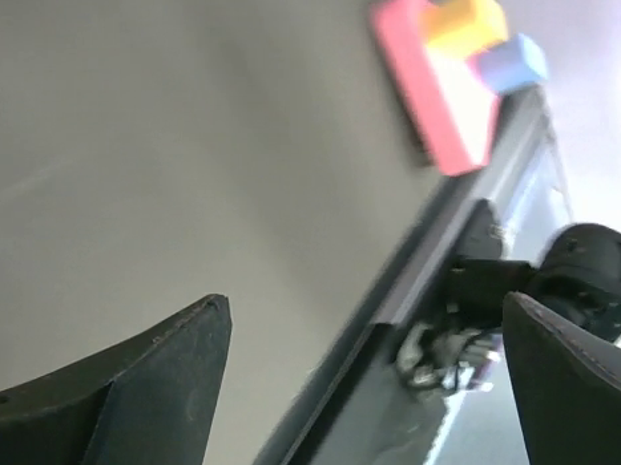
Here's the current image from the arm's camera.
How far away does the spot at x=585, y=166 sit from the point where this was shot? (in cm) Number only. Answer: 64.1
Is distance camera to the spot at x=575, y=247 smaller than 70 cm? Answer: yes
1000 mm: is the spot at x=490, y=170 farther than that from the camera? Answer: no
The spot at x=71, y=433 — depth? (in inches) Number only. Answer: 3.0
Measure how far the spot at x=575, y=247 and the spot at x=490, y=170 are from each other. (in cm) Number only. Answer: 15.7
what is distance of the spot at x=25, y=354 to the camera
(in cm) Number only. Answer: 21.0
